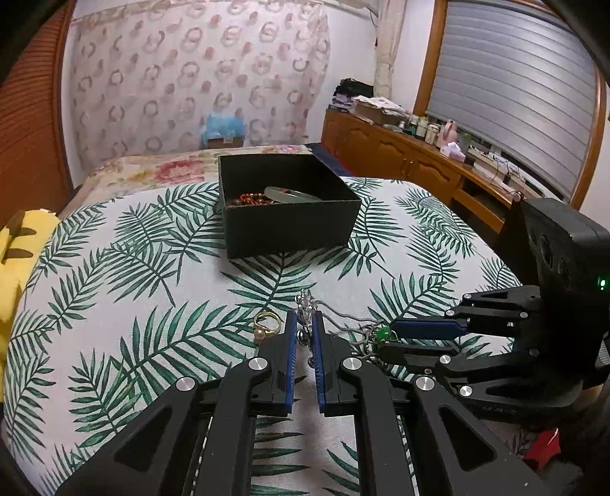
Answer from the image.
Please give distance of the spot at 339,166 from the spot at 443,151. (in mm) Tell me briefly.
Just about 694 millimeters.
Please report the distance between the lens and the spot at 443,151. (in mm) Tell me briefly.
Depth: 1158 millimeters.
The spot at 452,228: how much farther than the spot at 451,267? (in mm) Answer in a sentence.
The spot at 452,228 sits 81 millimeters further back.
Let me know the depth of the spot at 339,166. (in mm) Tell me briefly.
Somewhere near 1223 millimeters.
